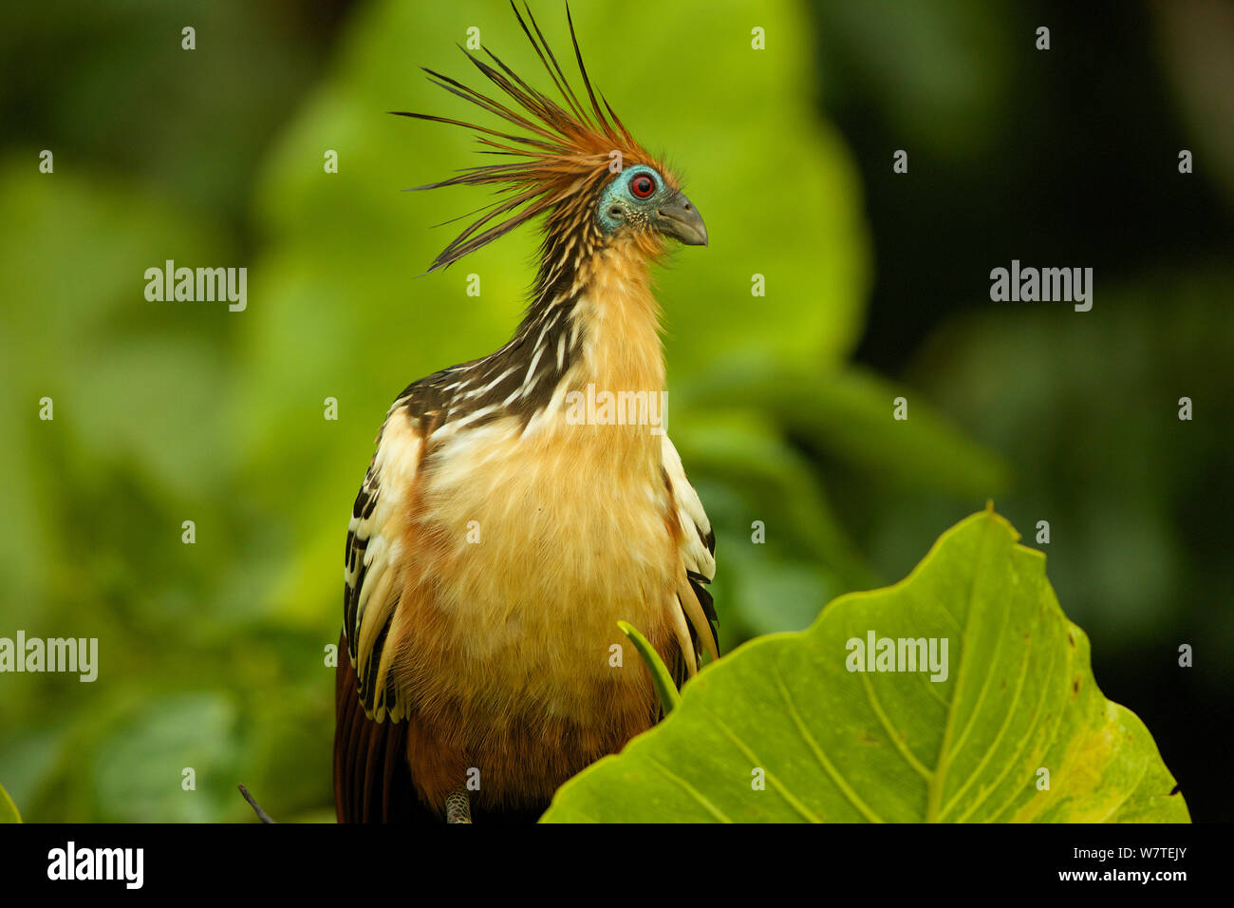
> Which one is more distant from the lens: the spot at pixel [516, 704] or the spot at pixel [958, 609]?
spot at pixel [516, 704]
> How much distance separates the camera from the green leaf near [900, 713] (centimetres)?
105
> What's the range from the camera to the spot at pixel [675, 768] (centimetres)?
105
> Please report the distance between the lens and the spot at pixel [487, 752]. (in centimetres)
132
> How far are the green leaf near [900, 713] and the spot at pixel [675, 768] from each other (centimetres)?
13
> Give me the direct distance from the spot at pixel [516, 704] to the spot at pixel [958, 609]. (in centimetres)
39
